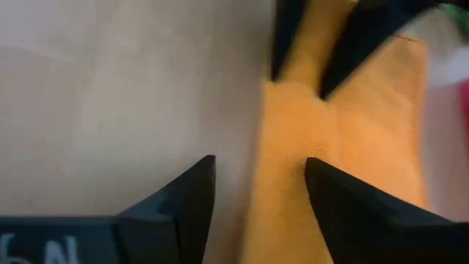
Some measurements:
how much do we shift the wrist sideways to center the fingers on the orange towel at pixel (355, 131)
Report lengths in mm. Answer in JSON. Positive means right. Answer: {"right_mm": 62}
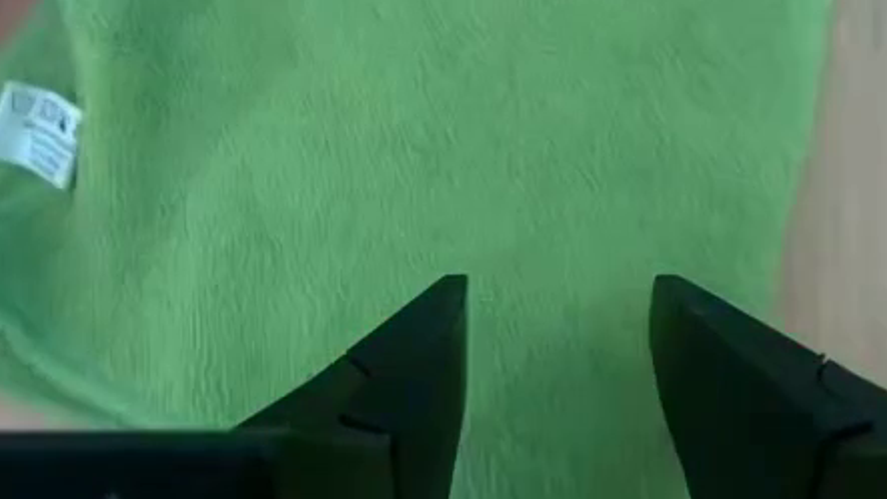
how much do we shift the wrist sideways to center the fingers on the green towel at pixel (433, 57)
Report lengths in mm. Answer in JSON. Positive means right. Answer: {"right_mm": -26}
